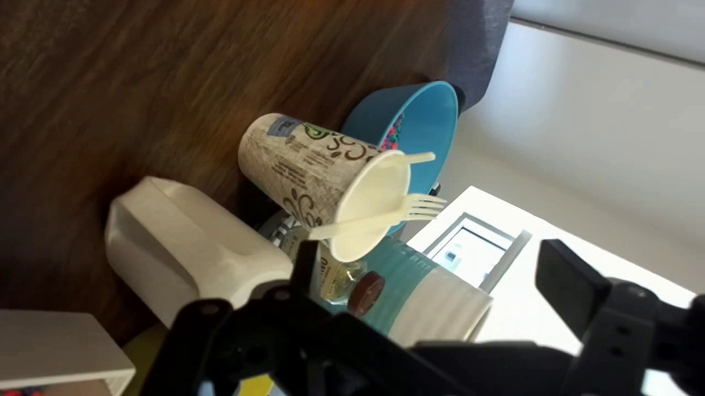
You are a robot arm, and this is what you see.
object width the cup at [314, 168] (meters) = 0.07
measured distance the cup at [314, 168] to the fork at [419, 208] (meters) = 0.12
true length of the cup at [314, 168] (meters) = 0.13
the white jug or the cup at [314, 168] nearer camera = white jug
